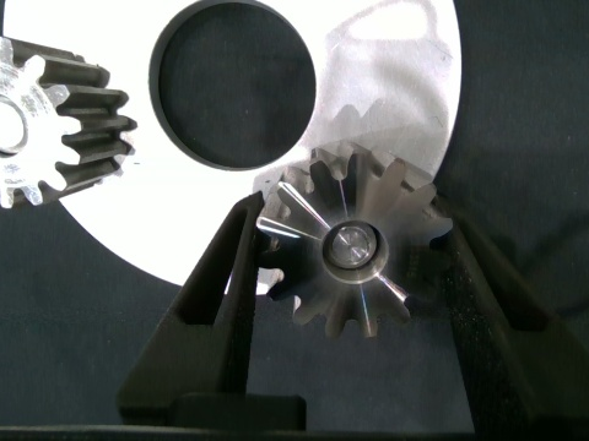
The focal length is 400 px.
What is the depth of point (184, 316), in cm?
8.0
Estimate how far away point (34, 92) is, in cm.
9.2
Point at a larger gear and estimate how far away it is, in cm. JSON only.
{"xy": [16, 81], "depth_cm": 9.2}
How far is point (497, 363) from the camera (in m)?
0.076
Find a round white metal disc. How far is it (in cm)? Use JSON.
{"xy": [382, 44], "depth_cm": 11.8}
